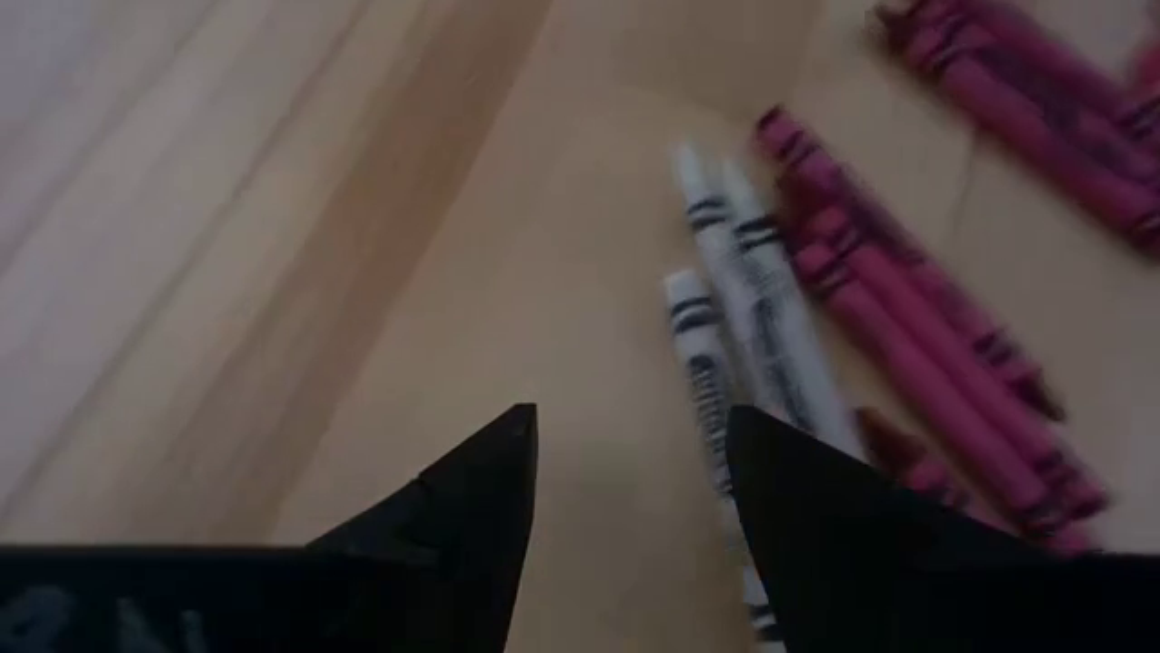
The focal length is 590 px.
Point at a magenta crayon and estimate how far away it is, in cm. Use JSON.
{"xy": [827, 225], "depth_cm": 13.1}
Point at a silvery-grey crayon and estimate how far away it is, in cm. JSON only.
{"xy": [695, 318], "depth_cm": 12.9}
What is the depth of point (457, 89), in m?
0.15
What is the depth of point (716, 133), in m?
0.15
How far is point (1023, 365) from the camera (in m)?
0.12
